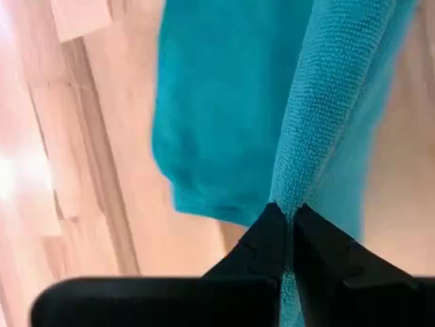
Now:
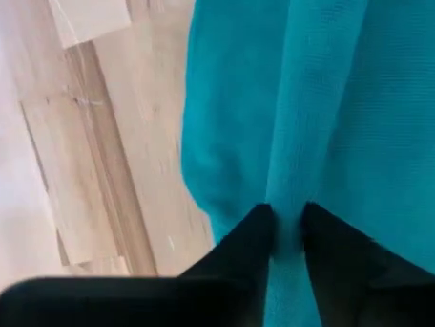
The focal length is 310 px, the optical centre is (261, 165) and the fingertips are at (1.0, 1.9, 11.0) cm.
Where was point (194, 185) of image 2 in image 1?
[160, 157]
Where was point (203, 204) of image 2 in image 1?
[167, 173]
